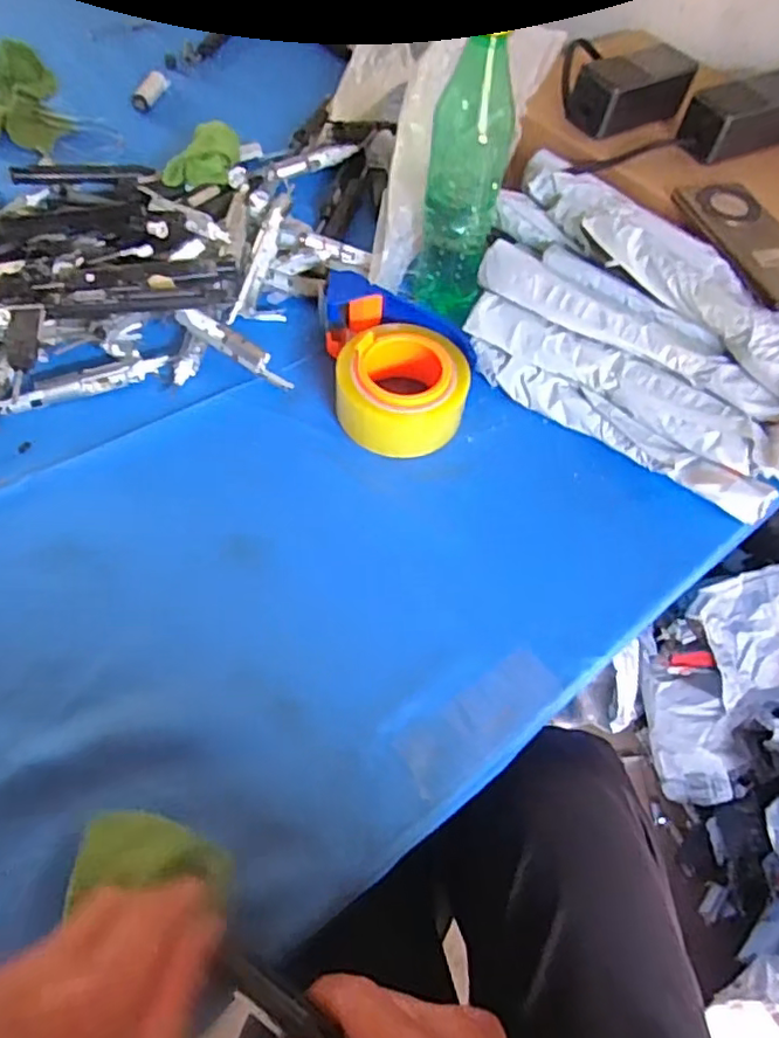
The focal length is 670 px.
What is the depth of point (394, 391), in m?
0.51
